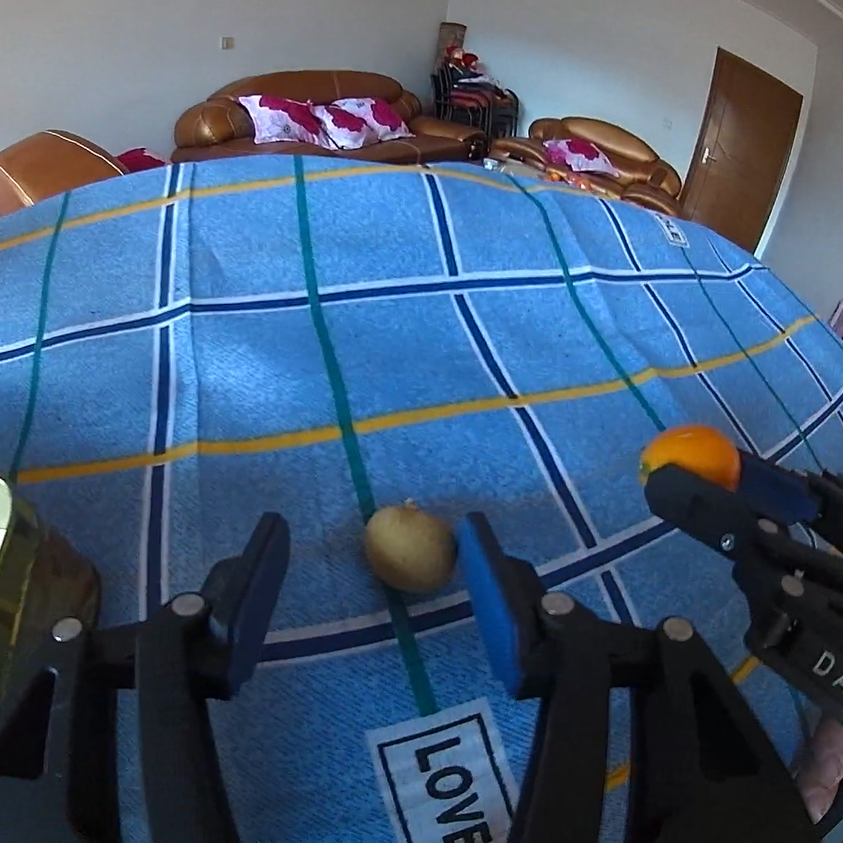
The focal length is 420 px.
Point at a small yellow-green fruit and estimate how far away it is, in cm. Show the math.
Position in the image: (409, 544)
Opposite edges: (387, 585), (431, 514)
Size in the image = √((431 − 387)² + (585 − 514)²) = 84 px
Real size ≈ 2.5 cm
Distance from the camera = focal length × real size ÷ size in the image = 420 × 2.5 ÷ 84 = 12.5 cm
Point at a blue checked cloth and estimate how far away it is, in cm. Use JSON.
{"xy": [162, 347], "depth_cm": 18.3}
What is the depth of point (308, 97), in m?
2.08
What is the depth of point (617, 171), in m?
2.42
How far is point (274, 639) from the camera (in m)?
0.11
